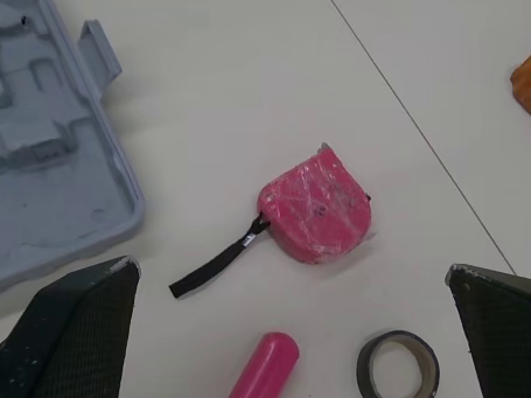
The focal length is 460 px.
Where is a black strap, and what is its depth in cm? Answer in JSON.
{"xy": [205, 273], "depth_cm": 24.2}
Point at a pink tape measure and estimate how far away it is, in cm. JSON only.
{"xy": [314, 209], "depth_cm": 25.5}
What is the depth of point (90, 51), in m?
0.251
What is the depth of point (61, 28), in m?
0.261
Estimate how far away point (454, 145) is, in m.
0.309
